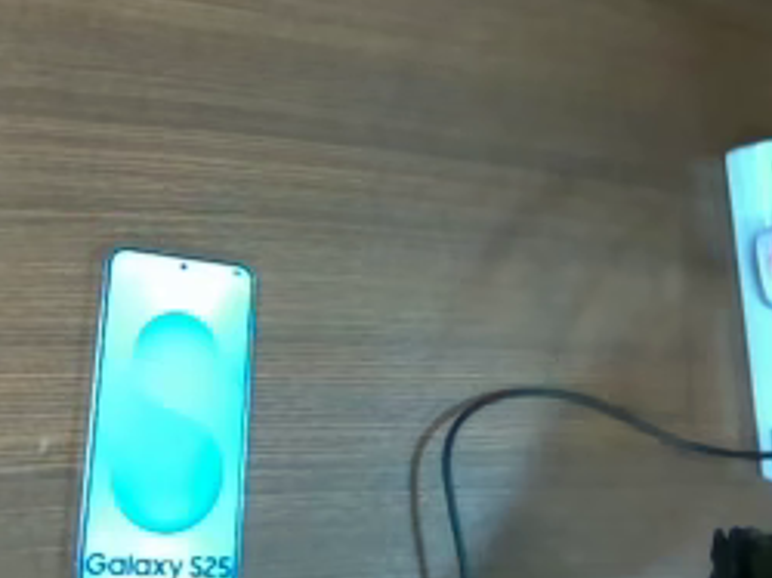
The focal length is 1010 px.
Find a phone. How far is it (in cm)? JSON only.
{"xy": [177, 313], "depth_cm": 44.8}
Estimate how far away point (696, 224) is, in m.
0.609
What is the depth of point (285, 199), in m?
0.492
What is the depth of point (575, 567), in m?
0.517
